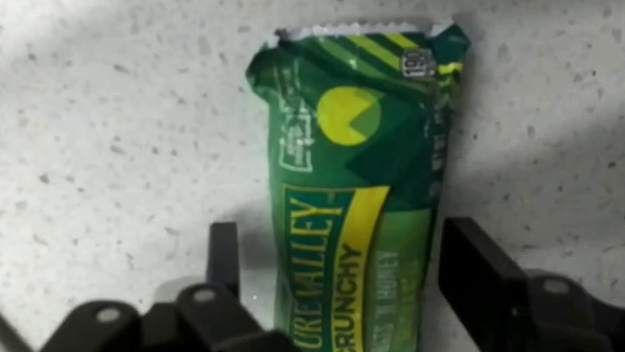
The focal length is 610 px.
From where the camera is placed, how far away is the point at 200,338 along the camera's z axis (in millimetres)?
107

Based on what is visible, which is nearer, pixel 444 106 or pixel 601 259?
pixel 444 106

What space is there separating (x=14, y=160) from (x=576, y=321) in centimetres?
13.3

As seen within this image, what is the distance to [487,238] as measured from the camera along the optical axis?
15.4 centimetres

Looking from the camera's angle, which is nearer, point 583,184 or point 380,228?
point 380,228

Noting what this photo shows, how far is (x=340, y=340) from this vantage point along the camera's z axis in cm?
16.2

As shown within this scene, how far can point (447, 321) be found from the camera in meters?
0.198

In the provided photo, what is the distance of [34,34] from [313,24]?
0.068 metres

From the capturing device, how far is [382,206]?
0.148 meters

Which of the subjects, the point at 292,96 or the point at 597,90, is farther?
the point at 597,90

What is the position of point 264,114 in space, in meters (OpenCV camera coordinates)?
(-0.013, -0.016, 0.160)

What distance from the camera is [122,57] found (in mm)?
147

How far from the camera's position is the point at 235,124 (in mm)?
160

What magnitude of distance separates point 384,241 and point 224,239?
3.9cm

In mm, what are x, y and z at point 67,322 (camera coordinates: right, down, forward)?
(-45, 27, 109)

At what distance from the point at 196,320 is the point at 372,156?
2.21 inches

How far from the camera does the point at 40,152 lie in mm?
154

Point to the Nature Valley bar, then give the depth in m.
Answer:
[354,171], 0.143 m
